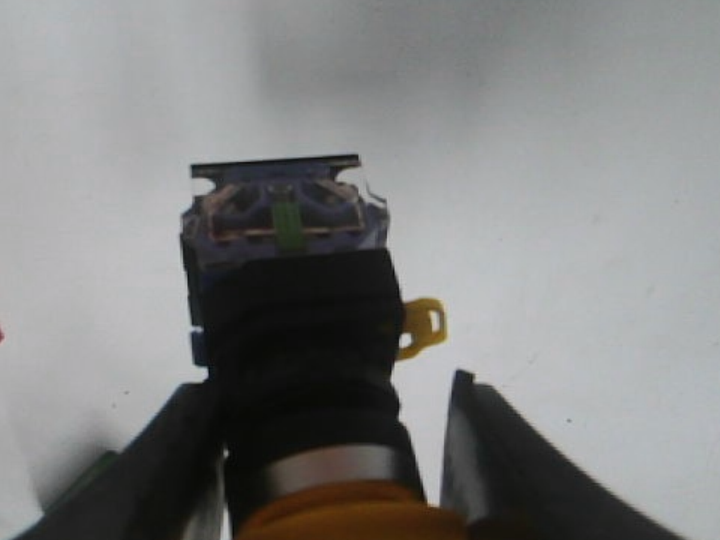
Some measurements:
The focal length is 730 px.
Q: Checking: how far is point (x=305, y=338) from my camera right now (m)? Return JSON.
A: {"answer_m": 0.111}
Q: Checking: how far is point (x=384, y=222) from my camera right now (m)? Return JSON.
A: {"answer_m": 0.126}
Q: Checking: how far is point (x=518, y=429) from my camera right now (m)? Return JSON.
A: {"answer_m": 0.102}
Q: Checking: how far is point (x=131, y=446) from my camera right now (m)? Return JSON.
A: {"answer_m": 0.097}
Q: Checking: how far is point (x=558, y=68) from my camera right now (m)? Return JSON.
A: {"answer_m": 0.182}
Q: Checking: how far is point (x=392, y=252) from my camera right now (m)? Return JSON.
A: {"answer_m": 0.210}
